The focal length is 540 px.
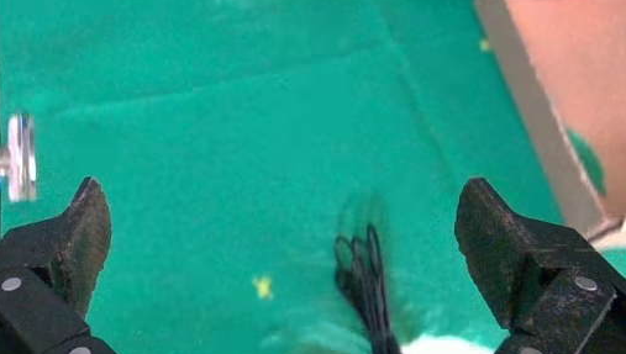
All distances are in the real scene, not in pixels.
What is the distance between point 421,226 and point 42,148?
11.52 inches

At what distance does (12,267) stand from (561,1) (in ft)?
1.780

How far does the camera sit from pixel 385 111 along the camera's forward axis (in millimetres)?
448

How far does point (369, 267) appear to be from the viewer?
1.268ft

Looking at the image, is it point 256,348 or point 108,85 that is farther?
point 108,85

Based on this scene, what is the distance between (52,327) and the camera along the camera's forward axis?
0.277 ft

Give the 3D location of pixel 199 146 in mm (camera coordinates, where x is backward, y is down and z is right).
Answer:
(-413, -24, -89)

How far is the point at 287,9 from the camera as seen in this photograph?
0.486 m

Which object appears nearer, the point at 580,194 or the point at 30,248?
the point at 30,248

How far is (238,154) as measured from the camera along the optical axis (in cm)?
41.5

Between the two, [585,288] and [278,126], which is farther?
[278,126]

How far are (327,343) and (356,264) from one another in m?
0.058

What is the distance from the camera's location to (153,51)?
1.469ft

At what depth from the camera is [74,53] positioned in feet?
1.432

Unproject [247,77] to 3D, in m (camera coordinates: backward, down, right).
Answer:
(-0.448, -0.084, -0.056)

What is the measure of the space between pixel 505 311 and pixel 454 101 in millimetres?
352

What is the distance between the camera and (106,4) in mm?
465

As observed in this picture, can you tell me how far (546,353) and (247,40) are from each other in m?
0.416

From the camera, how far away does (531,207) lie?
1.380 feet

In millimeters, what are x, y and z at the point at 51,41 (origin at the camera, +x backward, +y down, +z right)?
(-439, -118, -227)

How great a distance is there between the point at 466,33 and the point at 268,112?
197mm

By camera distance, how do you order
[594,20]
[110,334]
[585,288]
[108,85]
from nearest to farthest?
[585,288], [110,334], [108,85], [594,20]

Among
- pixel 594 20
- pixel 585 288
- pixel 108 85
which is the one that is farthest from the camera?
pixel 594 20
